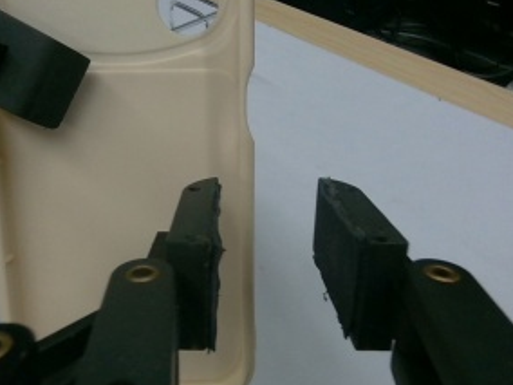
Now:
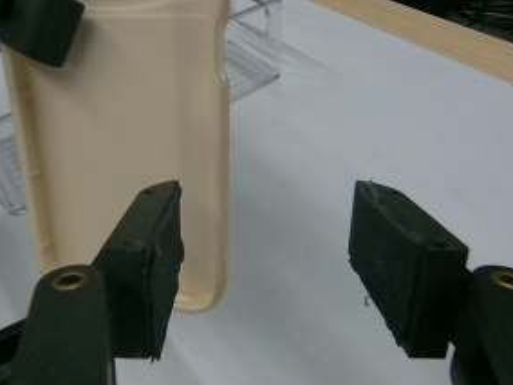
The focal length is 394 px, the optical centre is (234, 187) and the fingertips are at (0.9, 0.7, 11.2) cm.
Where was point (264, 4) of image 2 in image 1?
[204, 18]
